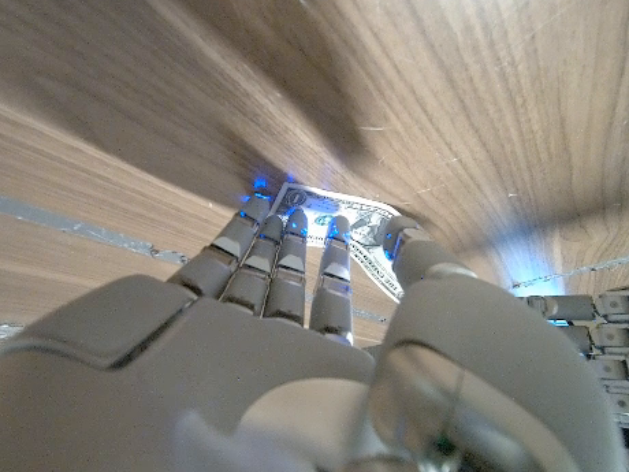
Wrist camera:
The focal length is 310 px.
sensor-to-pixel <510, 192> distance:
20.7 cm
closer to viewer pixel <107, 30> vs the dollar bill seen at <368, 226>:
pixel <107, 30>
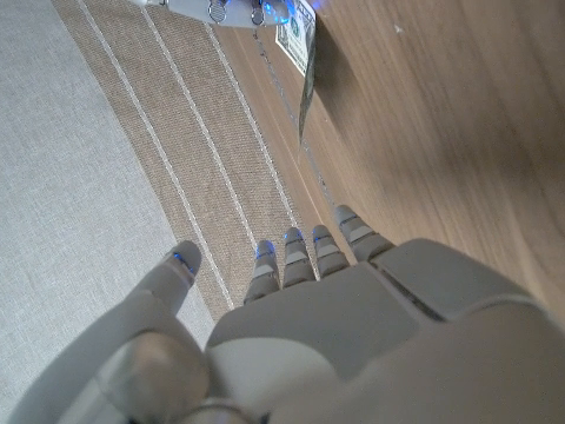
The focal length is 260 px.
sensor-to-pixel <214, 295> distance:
62.0 cm
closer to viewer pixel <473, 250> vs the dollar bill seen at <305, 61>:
pixel <473, 250>
